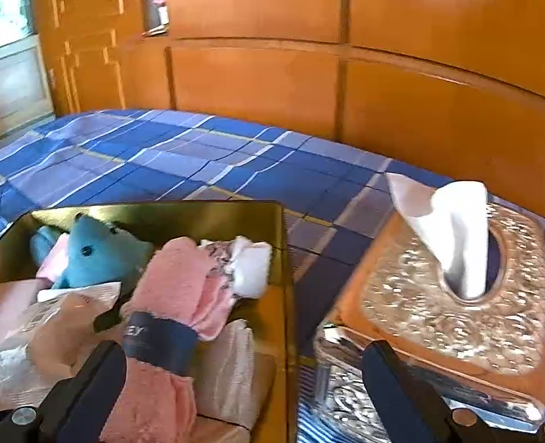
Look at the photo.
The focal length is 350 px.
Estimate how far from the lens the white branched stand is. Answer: no white branched stand visible
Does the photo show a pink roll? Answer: yes
